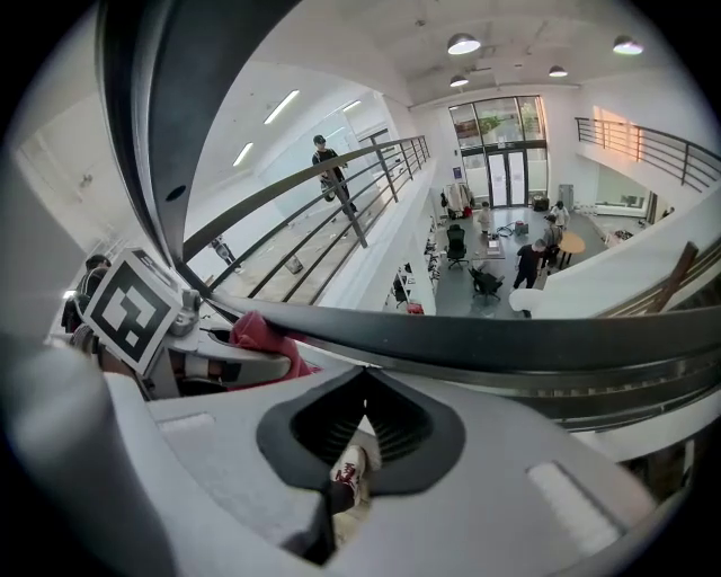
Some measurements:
measured depth of the spot at [340, 294]: 1.3 m
the spot at [493, 152] distance from the spot at [355, 245]: 7.3 m
the spot at [482, 187] observed depth: 5.6 m
the spot at [482, 187] ↔ the spot at [340, 294] distance: 7.7 m
